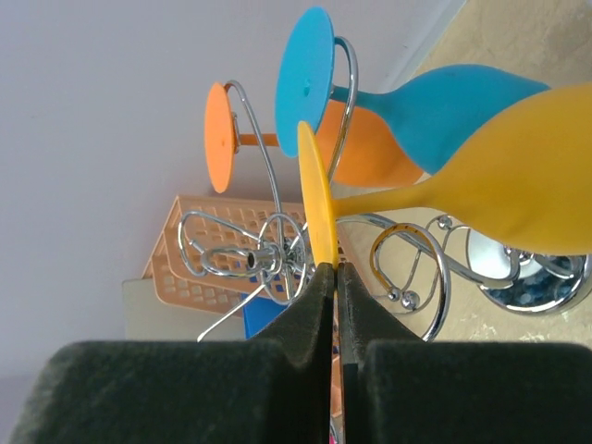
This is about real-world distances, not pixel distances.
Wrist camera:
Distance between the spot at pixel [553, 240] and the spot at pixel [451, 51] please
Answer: 44.1 cm
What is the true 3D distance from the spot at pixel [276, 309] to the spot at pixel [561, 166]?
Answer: 53.8 cm
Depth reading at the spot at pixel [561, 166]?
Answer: 15.2 cm
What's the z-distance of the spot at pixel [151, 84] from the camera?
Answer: 48.1 cm
